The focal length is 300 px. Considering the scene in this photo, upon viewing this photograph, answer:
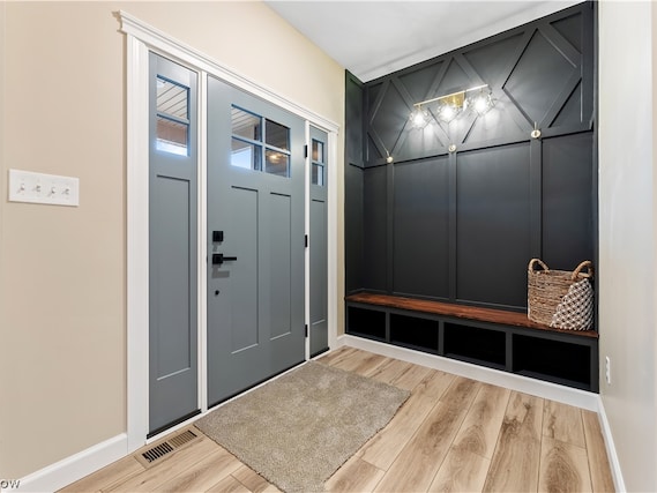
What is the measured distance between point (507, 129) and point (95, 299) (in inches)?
124

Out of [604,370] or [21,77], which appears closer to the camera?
[21,77]

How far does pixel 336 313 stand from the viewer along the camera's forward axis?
3.01 meters

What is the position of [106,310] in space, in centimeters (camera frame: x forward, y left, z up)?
(145, 111, -32)

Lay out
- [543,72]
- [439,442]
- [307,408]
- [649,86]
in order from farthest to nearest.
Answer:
[543,72] → [307,408] → [439,442] → [649,86]

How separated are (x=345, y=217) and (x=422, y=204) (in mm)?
769

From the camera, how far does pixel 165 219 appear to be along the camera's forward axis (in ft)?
5.52

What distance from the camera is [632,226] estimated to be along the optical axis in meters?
1.12

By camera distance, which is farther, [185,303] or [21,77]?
[185,303]

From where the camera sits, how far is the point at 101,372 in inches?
56.3

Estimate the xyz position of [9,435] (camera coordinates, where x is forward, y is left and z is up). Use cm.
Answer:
(117, 130, -77)

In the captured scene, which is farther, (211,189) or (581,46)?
(581,46)

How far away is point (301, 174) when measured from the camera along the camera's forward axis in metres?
2.60

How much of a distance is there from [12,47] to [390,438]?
253 centimetres

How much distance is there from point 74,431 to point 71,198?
3.54 ft

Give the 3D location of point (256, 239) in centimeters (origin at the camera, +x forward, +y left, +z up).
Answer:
(223, 54, 5)

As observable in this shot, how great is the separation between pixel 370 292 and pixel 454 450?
1.84 meters

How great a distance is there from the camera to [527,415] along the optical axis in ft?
6.28

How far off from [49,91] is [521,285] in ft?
10.6

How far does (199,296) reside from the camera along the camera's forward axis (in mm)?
1848

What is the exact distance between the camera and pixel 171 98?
5.74 ft

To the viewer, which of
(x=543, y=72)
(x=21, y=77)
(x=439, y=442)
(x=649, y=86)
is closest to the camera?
(x=649, y=86)

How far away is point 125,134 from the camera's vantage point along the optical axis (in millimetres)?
1503
